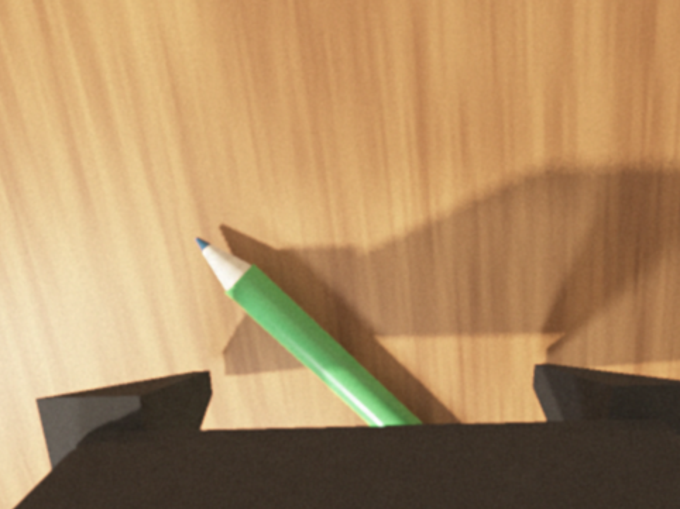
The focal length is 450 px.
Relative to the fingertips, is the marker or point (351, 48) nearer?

the marker

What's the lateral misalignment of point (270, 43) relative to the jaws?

left by 3 centimetres

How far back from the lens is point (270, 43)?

13 centimetres

